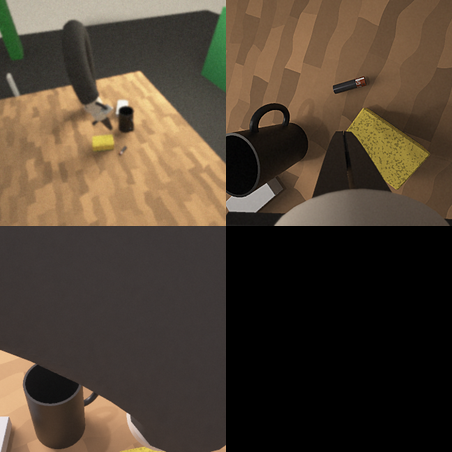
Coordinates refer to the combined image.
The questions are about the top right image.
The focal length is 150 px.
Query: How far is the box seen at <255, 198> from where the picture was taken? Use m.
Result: 0.277 meters
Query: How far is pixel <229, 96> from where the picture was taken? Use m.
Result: 0.314 meters
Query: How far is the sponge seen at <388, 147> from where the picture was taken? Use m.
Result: 0.197 meters
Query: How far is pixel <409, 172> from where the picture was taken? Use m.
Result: 0.192 meters
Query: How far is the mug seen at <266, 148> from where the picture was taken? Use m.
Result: 0.175 meters
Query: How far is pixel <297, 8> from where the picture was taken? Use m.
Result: 0.264 meters
